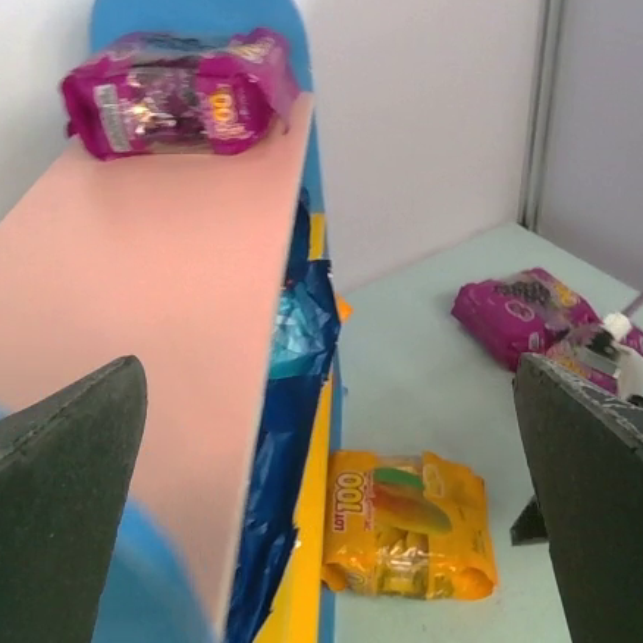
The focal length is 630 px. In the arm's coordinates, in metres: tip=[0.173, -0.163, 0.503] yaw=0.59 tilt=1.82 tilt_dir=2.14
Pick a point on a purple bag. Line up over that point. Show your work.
Purple bag: at (171, 93)
Spot straight below the gripper: (353, 585)
Gap right in the picture: about -0.122 m
Gap up in the picture: about 0.345 m
Picture right, in the arm's axes = (cos(yaw), sin(yaw)) = (cos(0.59), sin(0.59)) = (0.831, 0.556)
Picture up, in the arm's axes = (-sin(yaw), cos(yaw)) = (-0.556, 0.831)
Move = gap right * picture right + gap up * picture up = -0.122 * (0.831, 0.556) + 0.345 * (-0.556, 0.831) = (-0.293, 0.219) m
Target = tip + move = (0.173, -0.163) + (-0.293, 0.219) = (-0.120, 0.056) m
Length of the move = sqrt((-0.293)^2 + 0.219^2) = 0.366 m
Lined up to begin with (within 0.02 m)? 0.366 >= 0.02, so no
